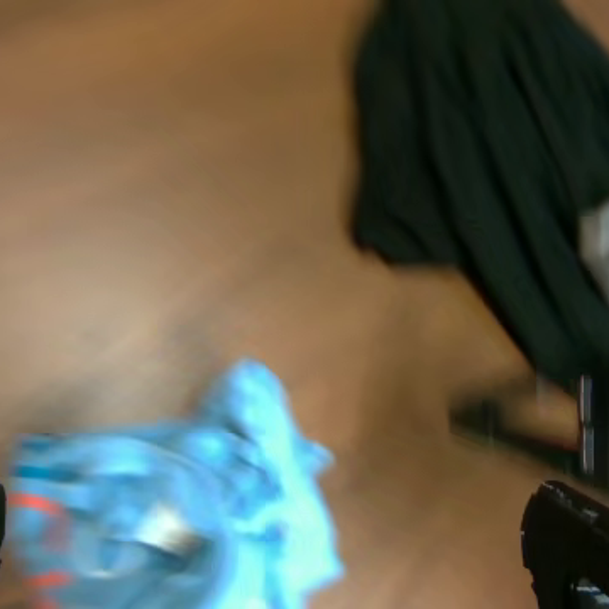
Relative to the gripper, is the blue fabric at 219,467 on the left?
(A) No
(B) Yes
B
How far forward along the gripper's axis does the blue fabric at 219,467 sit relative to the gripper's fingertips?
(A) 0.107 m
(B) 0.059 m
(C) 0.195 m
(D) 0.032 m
C
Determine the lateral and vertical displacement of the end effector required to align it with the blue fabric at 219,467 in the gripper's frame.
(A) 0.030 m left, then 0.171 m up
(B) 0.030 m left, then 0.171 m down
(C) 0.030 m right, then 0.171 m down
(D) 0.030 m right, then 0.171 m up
B
